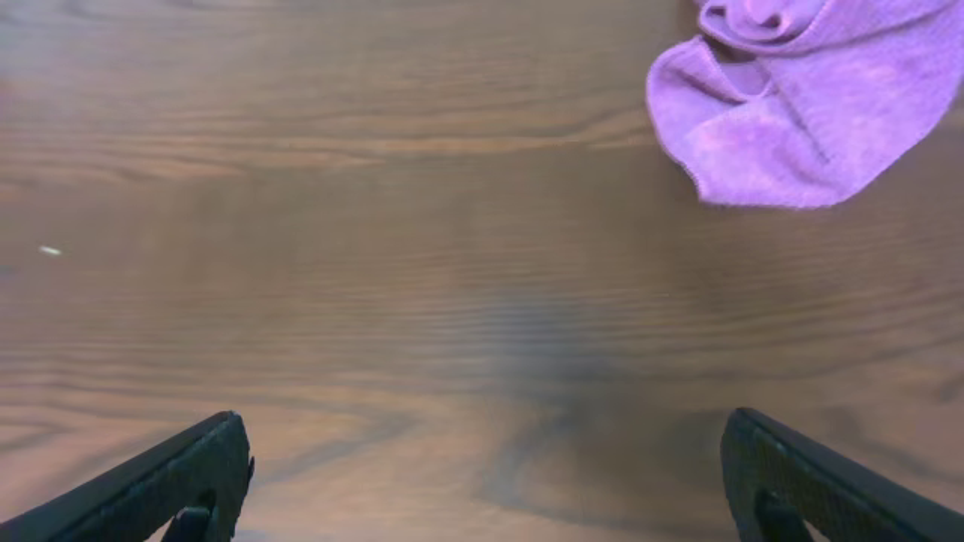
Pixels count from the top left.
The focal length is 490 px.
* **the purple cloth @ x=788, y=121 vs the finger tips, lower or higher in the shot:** higher
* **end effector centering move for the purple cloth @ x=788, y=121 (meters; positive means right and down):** [0.190, -0.030]
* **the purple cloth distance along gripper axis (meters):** 0.239
